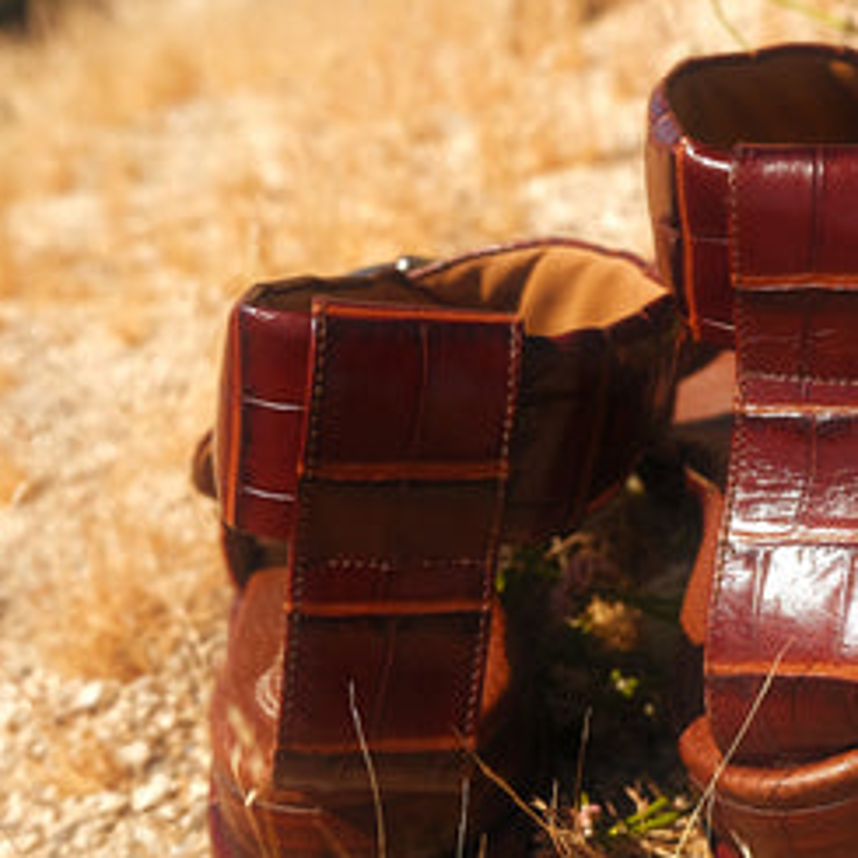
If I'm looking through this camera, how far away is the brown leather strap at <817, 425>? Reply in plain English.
The brown leather strap at <817, 425> is at a depth of 30.3 cm.
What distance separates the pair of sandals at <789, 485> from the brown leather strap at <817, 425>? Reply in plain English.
The real-world distance between the pair of sandals at <789, 485> and the brown leather strap at <817, 425> is approximately 1.3 cm.
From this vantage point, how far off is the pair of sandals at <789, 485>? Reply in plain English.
The estimated depth of the pair of sandals at <789, 485> from the camera is 30.0 cm.
